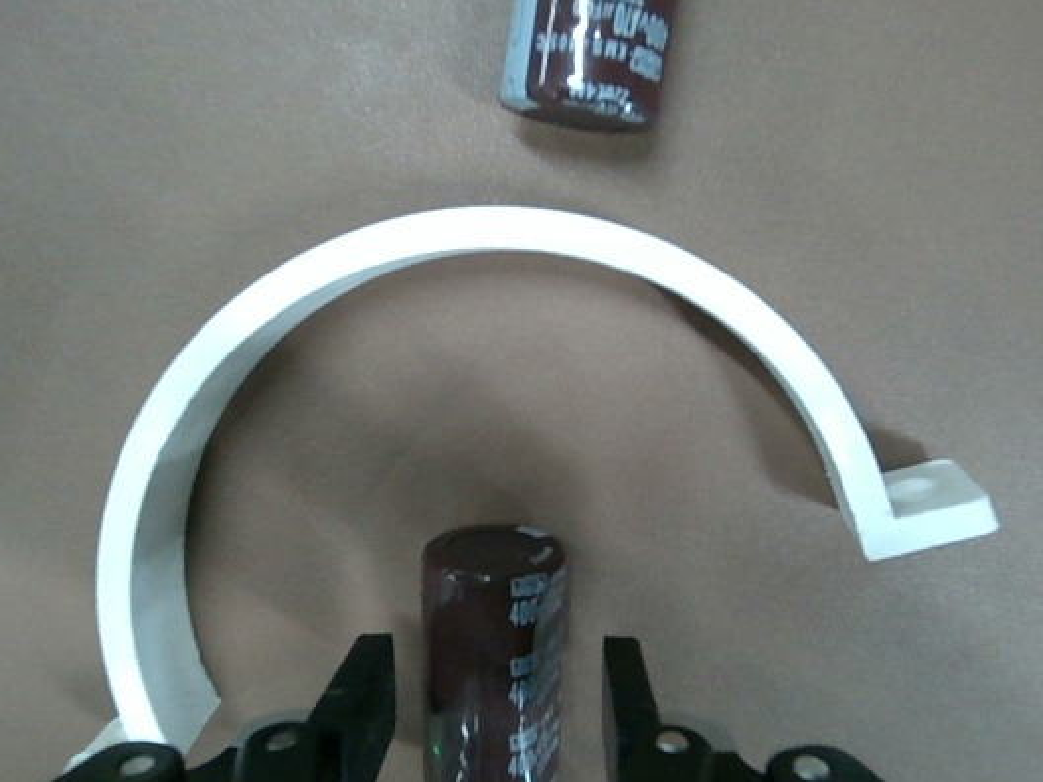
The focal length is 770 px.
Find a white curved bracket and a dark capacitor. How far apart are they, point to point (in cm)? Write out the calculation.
White curved bracket: pixel (498, 235), depth ≈ 13.7 cm
Dark capacitor: pixel (494, 623), depth ≈ 14.8 cm
Gap across the image ≈ 7.2 cm
Depth gap = 14.8 − 13.7 = 1.1 cm
Distance = √(gap across the image² + depth gap²) = √(7.2² + 1.1²) = 7.3 cm
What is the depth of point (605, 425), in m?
0.17
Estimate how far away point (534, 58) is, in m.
0.13
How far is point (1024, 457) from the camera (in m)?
0.17
